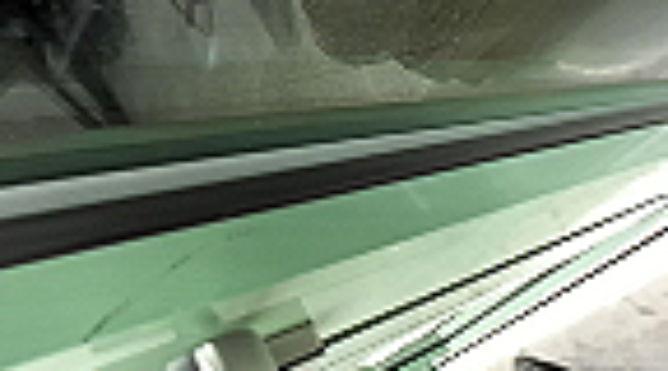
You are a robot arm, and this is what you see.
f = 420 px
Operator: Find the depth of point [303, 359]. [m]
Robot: 0.217 m
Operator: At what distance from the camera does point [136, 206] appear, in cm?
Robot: 13.0 cm
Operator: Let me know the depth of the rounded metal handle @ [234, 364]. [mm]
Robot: 155 mm
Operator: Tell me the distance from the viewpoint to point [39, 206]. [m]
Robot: 0.120 m
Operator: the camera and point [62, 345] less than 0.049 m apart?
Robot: No
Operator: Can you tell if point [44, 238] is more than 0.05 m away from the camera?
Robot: Yes
